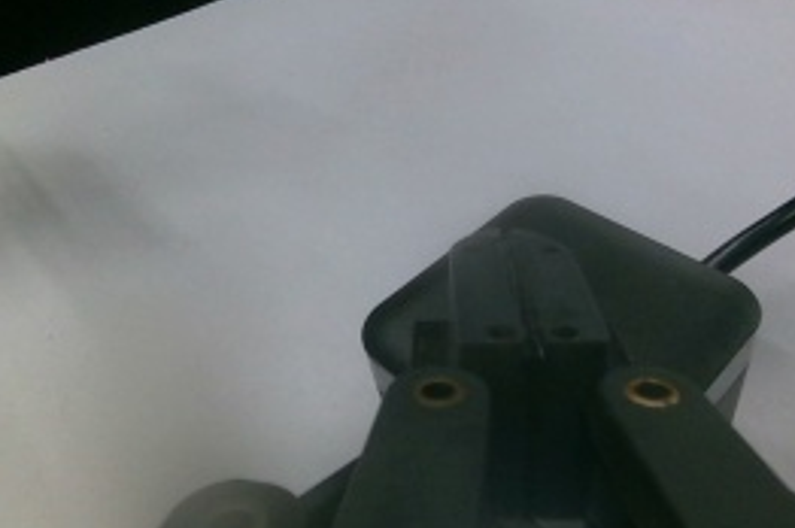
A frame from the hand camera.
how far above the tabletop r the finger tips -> 2.9 inches.
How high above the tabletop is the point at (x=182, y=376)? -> 0.0 inches.
